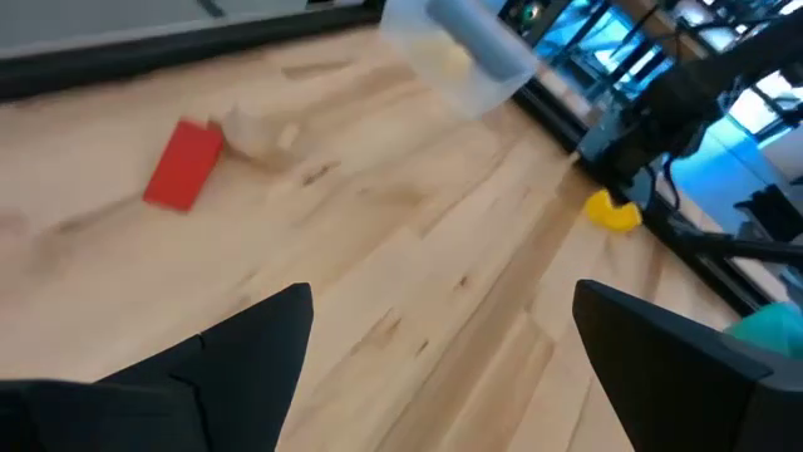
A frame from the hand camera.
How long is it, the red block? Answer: 6.0 cm.
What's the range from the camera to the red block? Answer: 28.4 cm.
